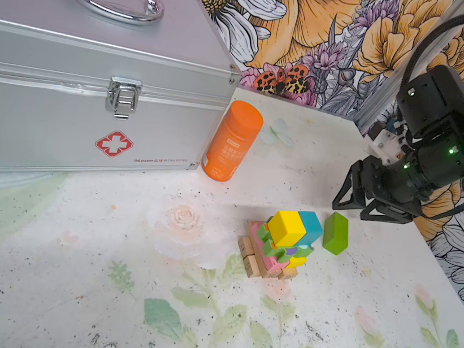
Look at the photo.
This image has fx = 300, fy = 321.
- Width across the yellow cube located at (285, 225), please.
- 4.0 cm
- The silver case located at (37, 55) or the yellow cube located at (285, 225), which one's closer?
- the silver case
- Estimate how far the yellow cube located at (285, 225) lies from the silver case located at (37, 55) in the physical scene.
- 27.3 cm
